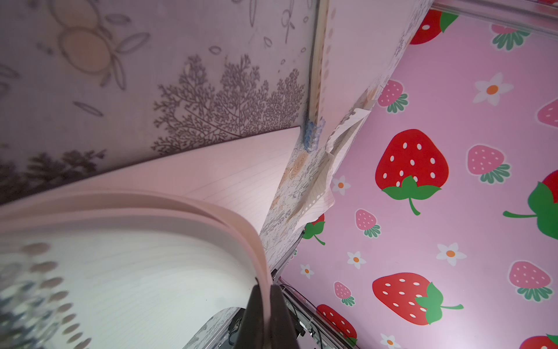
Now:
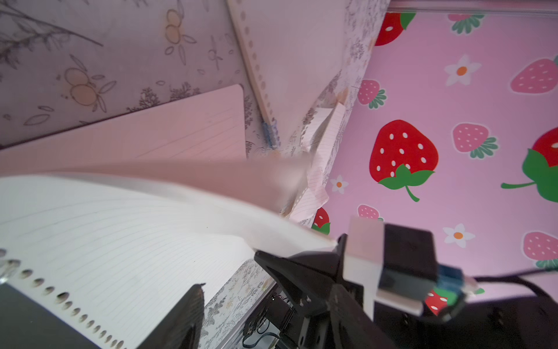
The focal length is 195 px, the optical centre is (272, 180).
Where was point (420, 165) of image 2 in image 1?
[428, 180]
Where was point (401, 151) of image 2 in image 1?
[412, 162]
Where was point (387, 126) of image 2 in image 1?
[402, 134]
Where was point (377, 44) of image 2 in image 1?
[412, 42]
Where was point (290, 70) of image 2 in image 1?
[351, 59]
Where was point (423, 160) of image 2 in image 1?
[432, 175]
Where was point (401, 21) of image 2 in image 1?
[440, 21]
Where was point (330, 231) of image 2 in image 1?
[323, 230]
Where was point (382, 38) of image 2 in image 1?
[418, 36]
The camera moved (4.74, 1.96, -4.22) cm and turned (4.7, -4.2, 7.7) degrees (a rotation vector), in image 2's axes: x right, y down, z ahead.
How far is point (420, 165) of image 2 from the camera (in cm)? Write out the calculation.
In image 1: (428, 180)
Lens distortion: small
With the camera's turn undone = (428, 180) rotated by (-4.7, 4.2, -7.7) degrees = (452, 173)
Parallax in x = 452 - 420 = 32 px
Pixels from centre = 452 - 272 = 180 px
Depth = (focal length × move right - pixels from centre × move ahead) / parallax = (195 × 4.74 - 180 × (-4.22)) / 32 = (924.3 - (-759.6)) / 32 = 1683.9 / 32 = 52.6 cm
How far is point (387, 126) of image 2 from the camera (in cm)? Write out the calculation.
In image 1: (402, 134)
Lens distortion: small
With the camera's turn undone = (402, 134) rotated by (-4.7, 4.2, -7.7) degrees = (414, 130)
Parallax in x = 414 - 387 = 27 px
Pixels from centre = 414 - 272 = 142 px
Depth = (focal length × move right - pixels from centre × move ahead) / parallax = (195 × 4.74 - 142 × (-4.22)) / 27 = (924.3 - (-599.24)) / 27 = 1523.54 / 27 = 56.4 cm
